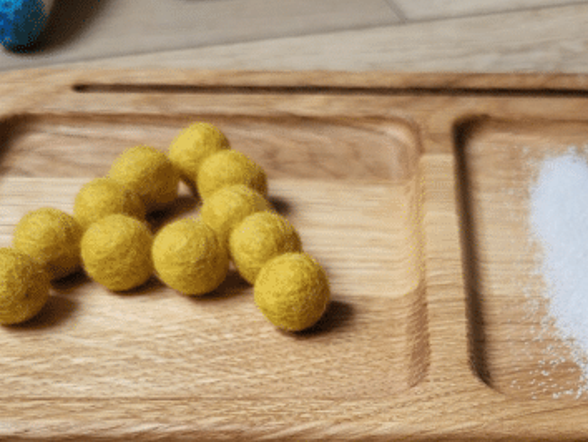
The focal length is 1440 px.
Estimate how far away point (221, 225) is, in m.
0.37
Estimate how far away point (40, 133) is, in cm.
41.3
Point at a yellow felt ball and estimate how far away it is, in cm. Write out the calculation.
Location: (190, 258)
Edges: (161, 228), (218, 286)
Apparent size = sqrt((218 - 161)^2 + (286 - 228)^2) = 81 px
Actual size: about 2.0 cm
Depth = focal length * actual size / apparent size = 1440 * 2.0 / 81 = 35.6 cm
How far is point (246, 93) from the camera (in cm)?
42.0
